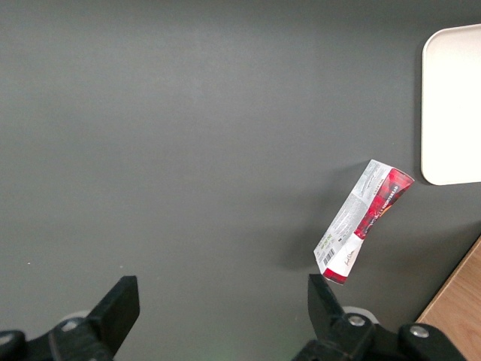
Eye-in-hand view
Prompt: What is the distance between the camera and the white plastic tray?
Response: 51.5 centimetres.

